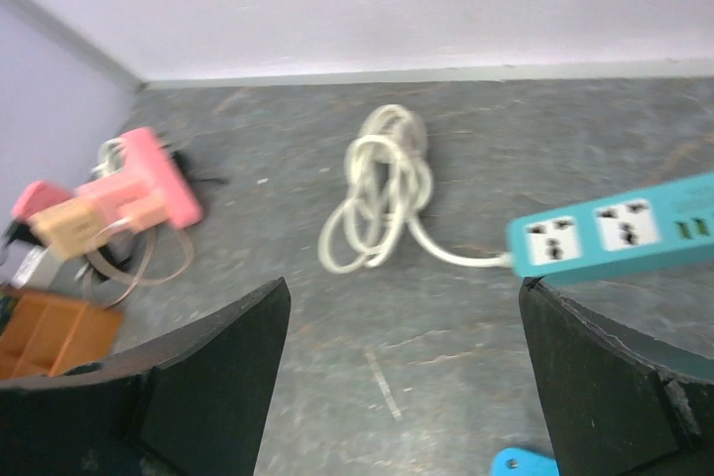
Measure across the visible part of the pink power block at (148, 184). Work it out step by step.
True size ≈ 11.3 cm
Endpoints: (103, 214), (175, 168)
Size in the image = √((175 - 103)² + (214 - 168)²) = 85 px
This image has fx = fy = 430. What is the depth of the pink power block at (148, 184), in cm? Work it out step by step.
Depth = focal length · true size / size in the image = 430 · 11.3 / 85 = 57.2 cm
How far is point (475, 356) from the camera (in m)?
0.332
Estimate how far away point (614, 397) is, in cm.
8.3
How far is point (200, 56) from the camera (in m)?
0.679
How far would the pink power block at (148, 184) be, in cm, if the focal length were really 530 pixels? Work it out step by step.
Depth = focal length · true size / size in the image = 530 · 11.3 / 85 = 70.5 cm
